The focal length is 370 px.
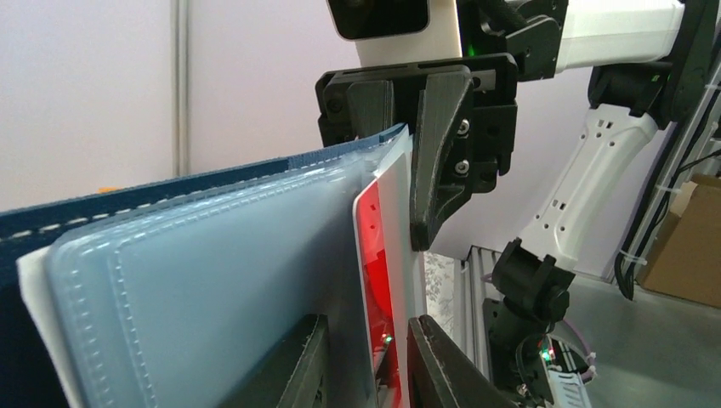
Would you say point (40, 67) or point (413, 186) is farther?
point (40, 67)

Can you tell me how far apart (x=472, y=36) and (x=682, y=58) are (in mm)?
260

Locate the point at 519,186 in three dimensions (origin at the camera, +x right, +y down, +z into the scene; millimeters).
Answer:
(323, -33, 751)

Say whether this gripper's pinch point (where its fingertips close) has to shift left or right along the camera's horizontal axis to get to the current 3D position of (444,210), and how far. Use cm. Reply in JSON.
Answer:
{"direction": "right", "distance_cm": 3.4}

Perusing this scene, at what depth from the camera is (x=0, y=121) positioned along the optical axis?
1.746ft

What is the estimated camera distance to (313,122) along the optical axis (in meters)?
0.808

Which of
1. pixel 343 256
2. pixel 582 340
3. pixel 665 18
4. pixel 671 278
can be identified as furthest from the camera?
pixel 671 278

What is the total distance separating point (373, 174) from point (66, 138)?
74.2 cm

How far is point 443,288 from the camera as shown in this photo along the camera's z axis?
0.637 meters

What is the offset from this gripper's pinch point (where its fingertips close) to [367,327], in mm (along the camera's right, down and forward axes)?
(0, -2, 1)

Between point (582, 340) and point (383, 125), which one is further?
point (582, 340)

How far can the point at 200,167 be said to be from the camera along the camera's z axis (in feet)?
2.991

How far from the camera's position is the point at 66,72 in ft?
1.971

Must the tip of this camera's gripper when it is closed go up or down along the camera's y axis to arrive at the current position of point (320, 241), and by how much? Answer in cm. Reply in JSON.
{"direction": "up", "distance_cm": 2.5}

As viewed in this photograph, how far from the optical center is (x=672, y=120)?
0.388 meters

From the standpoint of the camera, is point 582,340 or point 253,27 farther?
point 253,27

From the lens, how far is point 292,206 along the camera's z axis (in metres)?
0.082

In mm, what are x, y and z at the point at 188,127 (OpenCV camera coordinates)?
(-419, -183, 883)

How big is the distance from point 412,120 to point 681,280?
2.730 feet

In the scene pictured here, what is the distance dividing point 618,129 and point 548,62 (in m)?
0.206

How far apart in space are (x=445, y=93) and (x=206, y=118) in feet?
2.727

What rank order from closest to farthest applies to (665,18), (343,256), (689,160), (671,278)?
1. (343,256)
2. (665,18)
3. (689,160)
4. (671,278)

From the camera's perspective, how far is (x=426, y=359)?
0.231 feet

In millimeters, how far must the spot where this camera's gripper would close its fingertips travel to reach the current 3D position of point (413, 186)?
58

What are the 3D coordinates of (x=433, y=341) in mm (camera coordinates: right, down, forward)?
(15, 28, 75)

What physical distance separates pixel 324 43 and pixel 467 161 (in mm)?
663

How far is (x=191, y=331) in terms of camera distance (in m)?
0.062
